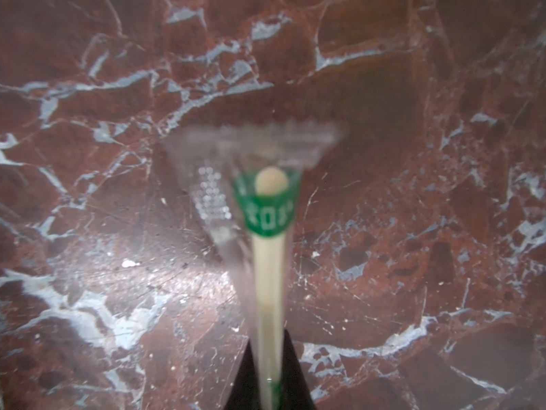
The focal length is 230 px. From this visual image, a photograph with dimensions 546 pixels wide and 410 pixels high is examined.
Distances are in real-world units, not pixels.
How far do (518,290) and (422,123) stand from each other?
0.131 meters

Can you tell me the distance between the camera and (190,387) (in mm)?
139

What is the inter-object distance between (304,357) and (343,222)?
84 mm

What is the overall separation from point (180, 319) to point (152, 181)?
0.239 ft

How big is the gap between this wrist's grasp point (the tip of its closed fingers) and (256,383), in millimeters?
25

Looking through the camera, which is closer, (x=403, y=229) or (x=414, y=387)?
(x=403, y=229)

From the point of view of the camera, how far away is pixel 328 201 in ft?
0.409

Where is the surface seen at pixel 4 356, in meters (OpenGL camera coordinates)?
(-0.145, -0.076, -0.120)

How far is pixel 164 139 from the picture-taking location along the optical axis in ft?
0.351

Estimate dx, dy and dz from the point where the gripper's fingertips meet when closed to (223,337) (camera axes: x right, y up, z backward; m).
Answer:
(-0.028, -0.021, -0.039)

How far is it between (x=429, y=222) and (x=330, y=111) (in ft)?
0.277

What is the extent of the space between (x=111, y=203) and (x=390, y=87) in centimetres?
14.7

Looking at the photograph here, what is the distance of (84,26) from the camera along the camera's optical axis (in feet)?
0.309

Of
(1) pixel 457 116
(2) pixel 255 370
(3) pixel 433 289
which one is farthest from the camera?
(3) pixel 433 289

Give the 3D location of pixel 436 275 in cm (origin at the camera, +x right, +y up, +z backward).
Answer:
(10.2, -4.1, -14.5)

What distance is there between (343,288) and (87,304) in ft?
0.462

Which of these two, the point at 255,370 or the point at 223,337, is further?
the point at 223,337

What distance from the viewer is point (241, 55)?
0.104m

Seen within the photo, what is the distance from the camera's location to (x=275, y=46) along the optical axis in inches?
4.14

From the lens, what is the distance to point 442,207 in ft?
0.441

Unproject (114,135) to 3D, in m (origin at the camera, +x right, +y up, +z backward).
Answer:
(-0.073, 0.029, -0.104)

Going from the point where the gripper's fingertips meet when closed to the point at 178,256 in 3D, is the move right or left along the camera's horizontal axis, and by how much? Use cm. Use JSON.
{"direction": "left", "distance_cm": 4.9}

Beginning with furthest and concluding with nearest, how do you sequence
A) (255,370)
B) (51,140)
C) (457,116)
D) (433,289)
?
(433,289), (457,116), (51,140), (255,370)

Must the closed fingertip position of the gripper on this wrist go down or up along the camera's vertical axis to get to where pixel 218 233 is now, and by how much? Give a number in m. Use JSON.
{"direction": "up", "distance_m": 0.037}

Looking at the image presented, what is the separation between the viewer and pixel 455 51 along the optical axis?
11.6cm

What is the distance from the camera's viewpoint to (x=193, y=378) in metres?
0.137
